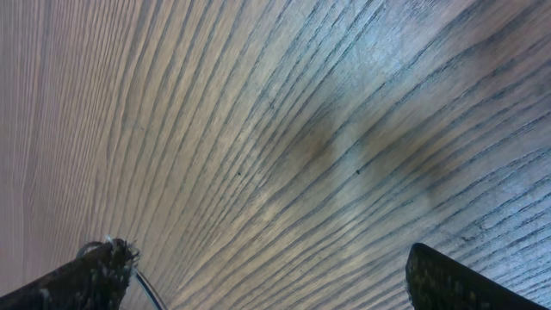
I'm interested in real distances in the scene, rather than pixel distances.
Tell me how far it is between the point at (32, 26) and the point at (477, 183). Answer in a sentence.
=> From the point at (32, 26) to the point at (477, 183) it is 31.2 cm.
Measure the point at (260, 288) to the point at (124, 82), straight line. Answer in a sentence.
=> Between the point at (260, 288) and the point at (124, 82), the distance is 16.8 cm.
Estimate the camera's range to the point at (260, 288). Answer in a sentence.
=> The distance from the camera to the point at (260, 288) is 19.2 cm.
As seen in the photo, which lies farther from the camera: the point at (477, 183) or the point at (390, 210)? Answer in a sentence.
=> Looking at the point at (477, 183) and the point at (390, 210), the one further back is the point at (390, 210).
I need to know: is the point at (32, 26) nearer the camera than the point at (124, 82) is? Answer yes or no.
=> No
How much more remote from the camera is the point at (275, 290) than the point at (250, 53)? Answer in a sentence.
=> Along the depth axis, the point at (275, 290) lies beyond the point at (250, 53) by 4.7 cm.
